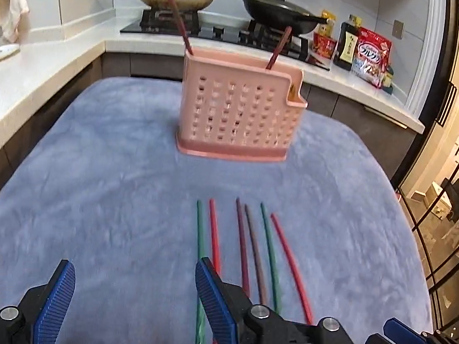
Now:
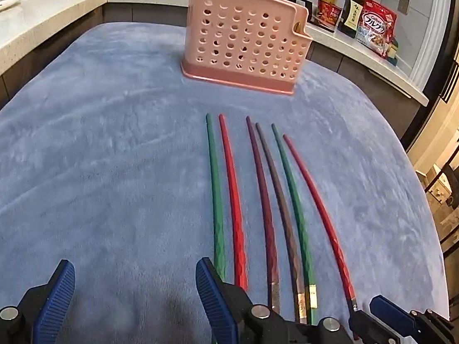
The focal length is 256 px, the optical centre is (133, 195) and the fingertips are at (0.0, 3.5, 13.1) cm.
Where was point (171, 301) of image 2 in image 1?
out of view
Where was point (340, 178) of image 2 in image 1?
[325, 251]
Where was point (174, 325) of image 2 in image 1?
out of view
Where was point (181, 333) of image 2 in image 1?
out of view
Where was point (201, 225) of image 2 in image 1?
[185, 317]
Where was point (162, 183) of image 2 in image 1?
[153, 278]
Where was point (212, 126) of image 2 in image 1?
[202, 212]
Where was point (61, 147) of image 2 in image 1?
[62, 239]
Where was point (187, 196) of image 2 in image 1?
[174, 289]
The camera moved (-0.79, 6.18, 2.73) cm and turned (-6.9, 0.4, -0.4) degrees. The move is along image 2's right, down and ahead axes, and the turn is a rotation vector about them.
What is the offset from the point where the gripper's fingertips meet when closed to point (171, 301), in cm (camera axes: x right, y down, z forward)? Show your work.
In image 1: out of view, so can't triangulate
Estimated depth ≈ 16.0 cm
Right of the camera ≈ 2.5 cm
Down from the camera ≈ 7.1 cm
From the fingertips = (right, down, depth) − fingertips = (2.5, 7.1, 16.0) − (0.0, 3.5, 13.1) = (2.5, 3.6, 2.9) cm
Between the fingers? no
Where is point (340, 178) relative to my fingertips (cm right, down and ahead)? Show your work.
In image 1: (325, 251)
Lens distortion: too large to triangulate
Estimated depth ≈ 22.8 cm
Right of the camera ≈ 24.4 cm
Down from the camera ≈ -2.1 cm
From the fingertips = (right, down, depth) − fingertips = (24.4, -2.1, 22.8) − (0.0, 3.5, 13.1) = (24.4, -5.6, 9.7) cm
Between the fingers? no
